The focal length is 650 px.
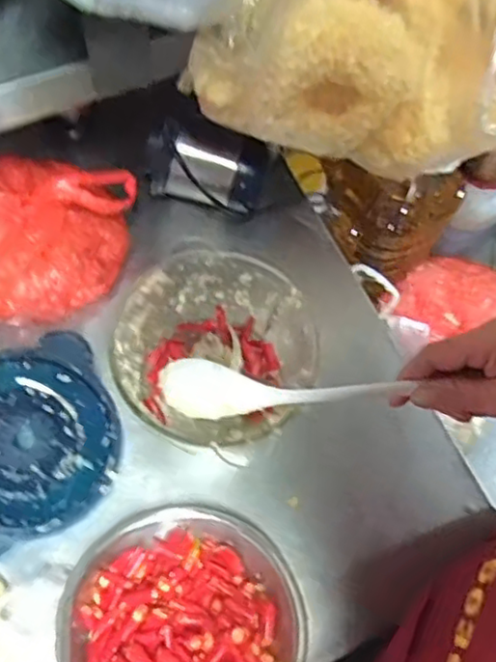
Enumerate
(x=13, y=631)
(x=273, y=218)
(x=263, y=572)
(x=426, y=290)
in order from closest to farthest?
(x=13, y=631) < (x=263, y=572) < (x=273, y=218) < (x=426, y=290)

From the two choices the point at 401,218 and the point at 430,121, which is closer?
the point at 430,121

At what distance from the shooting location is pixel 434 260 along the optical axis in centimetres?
143.7

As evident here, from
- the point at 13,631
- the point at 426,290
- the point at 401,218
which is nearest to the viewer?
the point at 13,631

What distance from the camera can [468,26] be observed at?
51.1 centimetres

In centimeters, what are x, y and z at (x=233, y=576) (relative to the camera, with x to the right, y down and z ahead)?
(-1.3, 20.8, 54.1)

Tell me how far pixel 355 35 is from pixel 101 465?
404 mm

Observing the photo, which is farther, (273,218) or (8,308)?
(273,218)

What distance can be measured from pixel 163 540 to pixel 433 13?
18.46 inches

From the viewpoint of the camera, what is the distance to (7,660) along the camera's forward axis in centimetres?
48.3

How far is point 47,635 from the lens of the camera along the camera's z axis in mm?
501

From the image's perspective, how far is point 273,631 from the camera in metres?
0.516

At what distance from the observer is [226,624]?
0.508m

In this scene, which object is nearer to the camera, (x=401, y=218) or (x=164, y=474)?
(x=164, y=474)

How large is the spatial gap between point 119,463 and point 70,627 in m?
0.148

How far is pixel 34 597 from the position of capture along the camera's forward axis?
50.8 cm

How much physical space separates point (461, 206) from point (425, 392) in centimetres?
103.2

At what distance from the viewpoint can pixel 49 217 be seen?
0.605 metres

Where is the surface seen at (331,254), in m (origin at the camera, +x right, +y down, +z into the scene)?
(0.089, -0.082, 0.713)

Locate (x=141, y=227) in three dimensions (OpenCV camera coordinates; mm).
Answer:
(-116, -112, 706)

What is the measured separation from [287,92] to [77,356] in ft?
0.980

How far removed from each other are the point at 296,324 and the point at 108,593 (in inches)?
10.94

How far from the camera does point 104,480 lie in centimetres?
57.8
